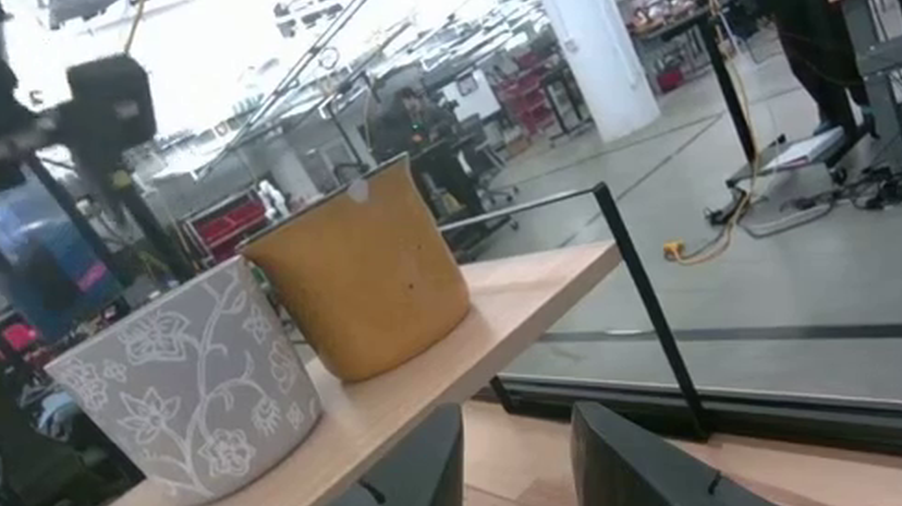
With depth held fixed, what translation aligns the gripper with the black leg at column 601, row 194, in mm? Right 69 mm, up 4 mm
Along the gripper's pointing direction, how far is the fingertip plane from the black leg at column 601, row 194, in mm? 243 mm
